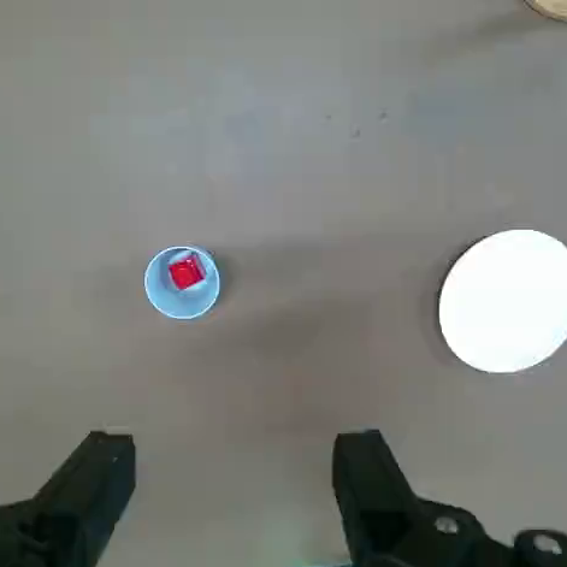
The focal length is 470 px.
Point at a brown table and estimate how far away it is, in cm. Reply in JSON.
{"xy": [23, 145], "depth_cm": 51.5}
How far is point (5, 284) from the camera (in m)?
0.551
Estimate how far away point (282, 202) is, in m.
0.546
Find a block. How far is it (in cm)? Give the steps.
Pixel: (187, 272)
Edge pixels: (171, 279), (200, 266)
Size in pixels = √((200 − 171)² + (279 − 266)²) = 32 px
Physical size ≈ 3.4 cm
Distance from the camera = focal length × physical size / size in pixels = 470 × 3.4 / 32 = 49.9 cm
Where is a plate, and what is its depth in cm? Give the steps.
Pixel: (511, 300)
Edge pixels: (511, 230), (511, 372)
Size in pixels = 372 − 230 = 142 px
Physical size ≈ 18.4 cm
Distance from the camera = focal length × physical size / size in pixels = 470 × 18.4 / 142 = 60.9 cm
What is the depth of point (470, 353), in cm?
58.8
